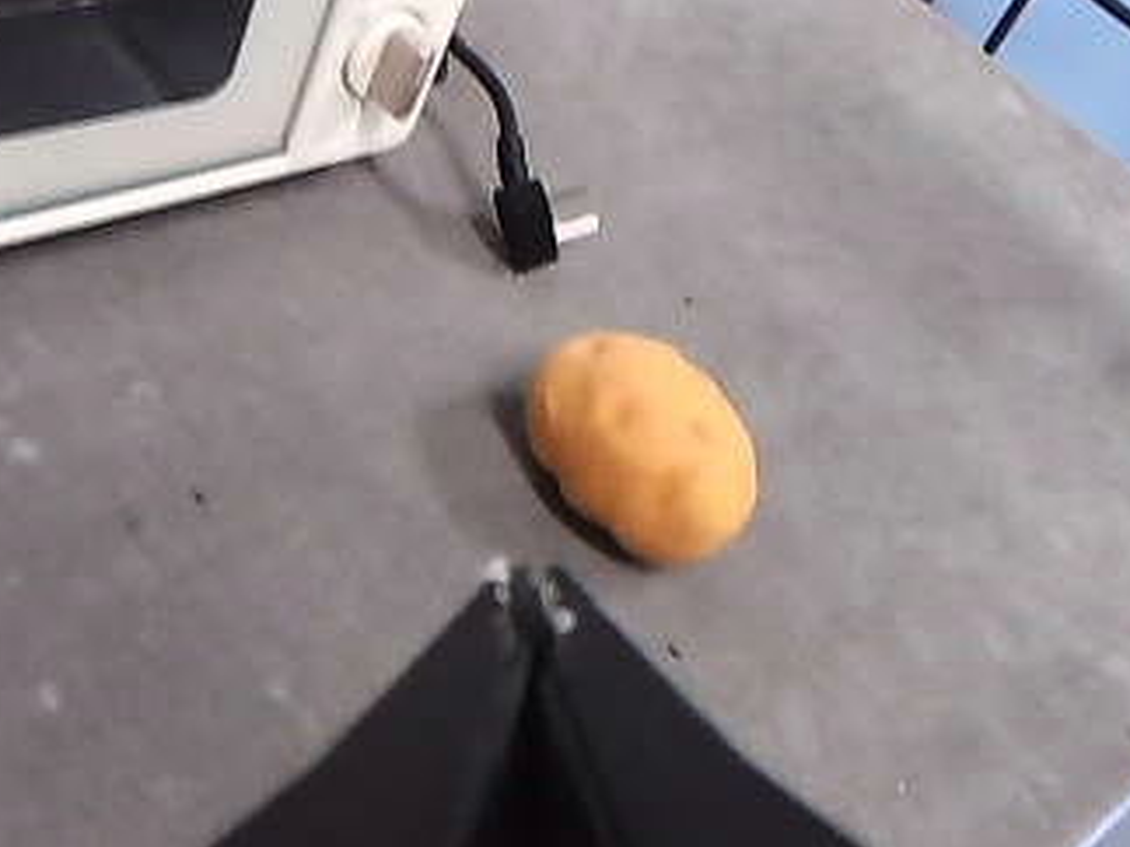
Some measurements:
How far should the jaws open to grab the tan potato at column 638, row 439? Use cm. about 8.9 cm
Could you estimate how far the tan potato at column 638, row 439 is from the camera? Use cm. about 52.7 cm
